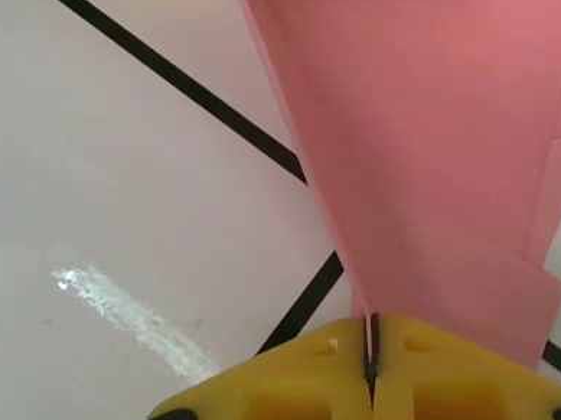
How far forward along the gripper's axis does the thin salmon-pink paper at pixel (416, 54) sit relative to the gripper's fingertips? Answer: About 5.8 centimeters.
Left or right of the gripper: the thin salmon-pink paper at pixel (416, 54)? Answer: That's right.
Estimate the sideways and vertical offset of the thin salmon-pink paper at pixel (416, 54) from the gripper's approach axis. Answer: It's 1.1 centimeters to the right and 3.2 centimeters up.
